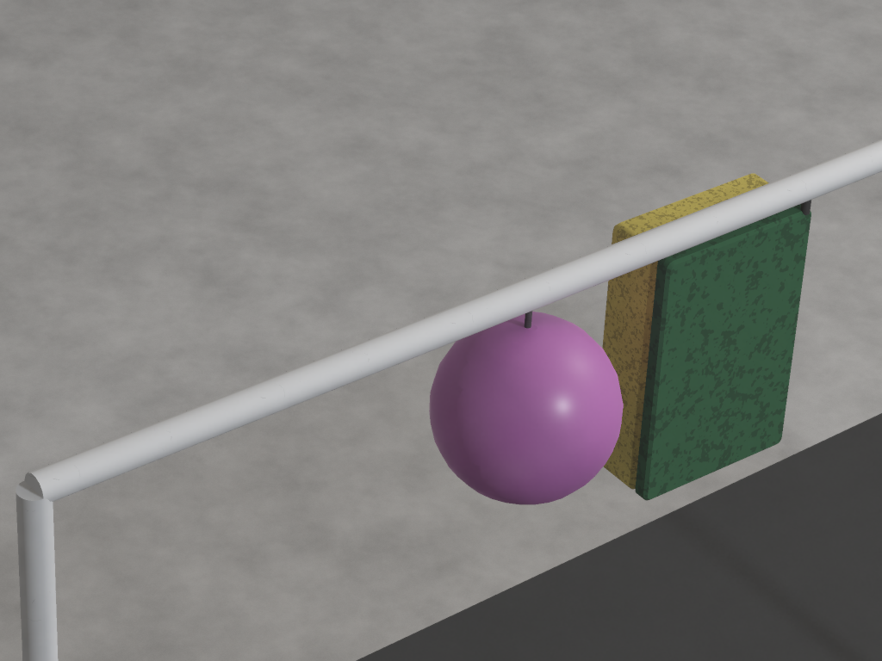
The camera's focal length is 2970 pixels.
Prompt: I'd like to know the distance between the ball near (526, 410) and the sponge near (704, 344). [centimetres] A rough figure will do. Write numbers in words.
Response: Nine centimetres.

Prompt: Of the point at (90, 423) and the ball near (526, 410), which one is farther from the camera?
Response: The point at (90, 423).

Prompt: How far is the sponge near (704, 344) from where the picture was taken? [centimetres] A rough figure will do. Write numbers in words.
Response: Ninety-one centimetres.

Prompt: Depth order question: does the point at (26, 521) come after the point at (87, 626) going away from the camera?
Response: No.

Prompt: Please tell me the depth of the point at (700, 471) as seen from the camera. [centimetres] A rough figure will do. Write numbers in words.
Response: Ninety-four centimetres.

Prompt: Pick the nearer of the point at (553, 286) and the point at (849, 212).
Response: The point at (553, 286).

